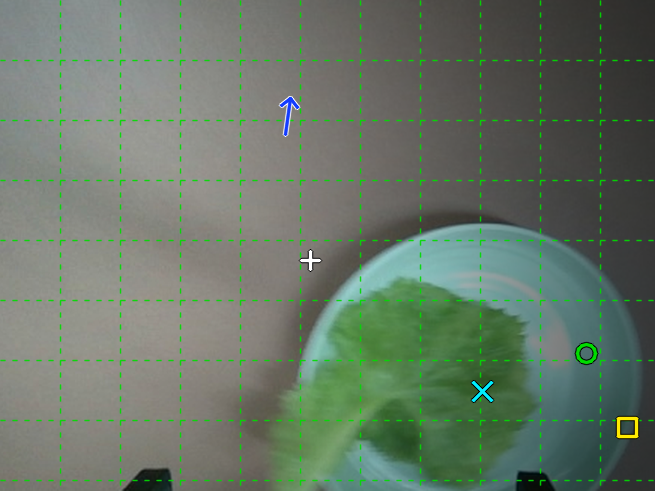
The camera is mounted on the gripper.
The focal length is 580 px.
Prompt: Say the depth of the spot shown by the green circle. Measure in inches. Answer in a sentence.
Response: The spot shown by the green circle sits 13.1 inches from the camera.

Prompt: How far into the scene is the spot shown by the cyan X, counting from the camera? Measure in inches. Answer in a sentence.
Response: In camera coordinates, the spot shown by the cyan X has a depth of 13.0 inches.

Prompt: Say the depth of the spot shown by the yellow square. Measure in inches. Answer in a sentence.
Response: The distance from the camera to the spot shown by the yellow square is 12.9 inches.

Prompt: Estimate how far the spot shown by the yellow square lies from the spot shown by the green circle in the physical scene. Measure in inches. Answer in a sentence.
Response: Between the spot shown by the green circle and the spot shown by the yellow square, the distance is 2.0 inches.

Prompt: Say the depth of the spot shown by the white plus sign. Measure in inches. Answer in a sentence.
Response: The distance from the camera to the spot shown by the white plus sign comes out to 13.4 inches.

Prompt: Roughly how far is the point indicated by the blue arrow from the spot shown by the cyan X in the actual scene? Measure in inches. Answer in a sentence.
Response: As the crow flies, the point indicated by the blue arrow to the spot shown by the cyan X is 7.8 inches.

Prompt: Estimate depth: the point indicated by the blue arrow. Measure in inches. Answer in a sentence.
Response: The scene depth at the point indicated by the blue arrow is 13.0 inches.

